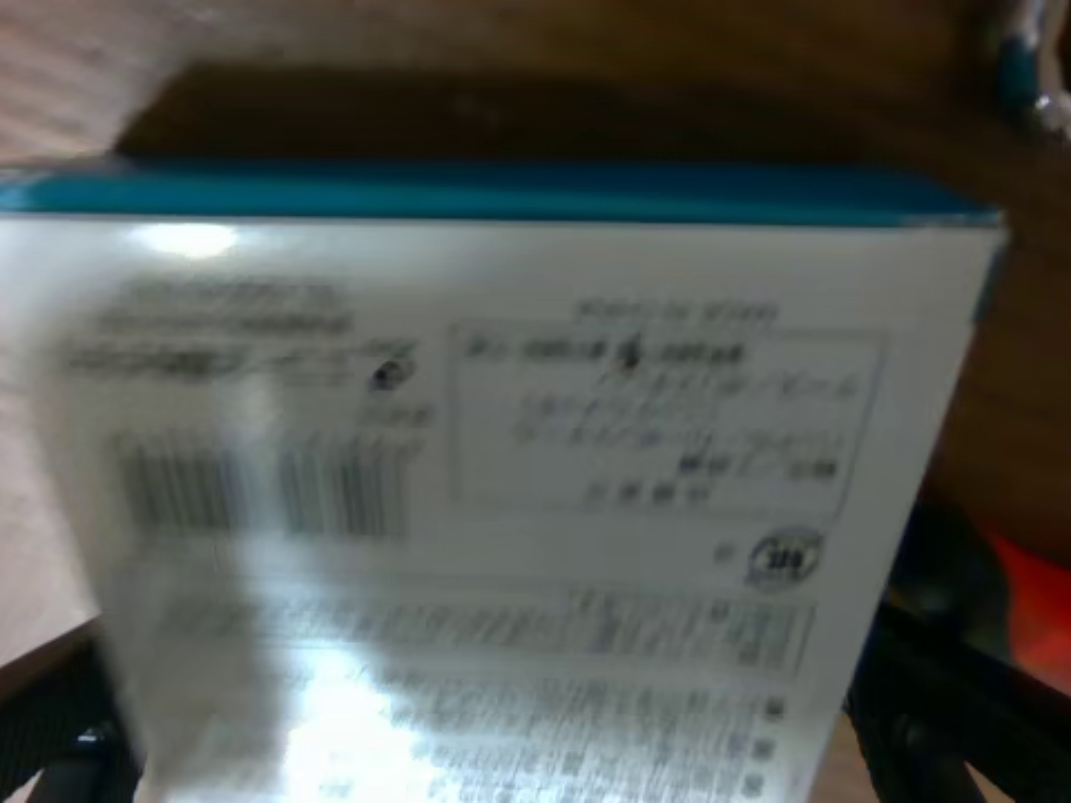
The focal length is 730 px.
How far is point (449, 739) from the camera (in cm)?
8.1
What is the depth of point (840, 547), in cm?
6.7
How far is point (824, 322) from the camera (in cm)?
5.7
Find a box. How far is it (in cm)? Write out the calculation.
Position in the image: (478, 491)
Opposite edges: (53, 478), (916, 491)
Apparent span = √((916 − 53)² + (491 − 478)²) = 863 px
Real span ≈ 7.7 cm
Depth = focal length × real span ÷ apparent span = 730 × 7.7 ÷ 863 = 6.5 cm
